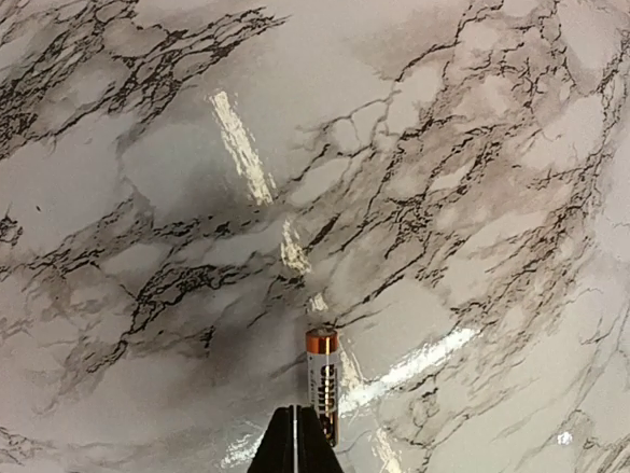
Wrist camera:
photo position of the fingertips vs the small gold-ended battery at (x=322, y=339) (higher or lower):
lower
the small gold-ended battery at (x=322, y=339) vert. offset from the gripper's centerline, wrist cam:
1.0 cm up
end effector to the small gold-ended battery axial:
2.5 cm
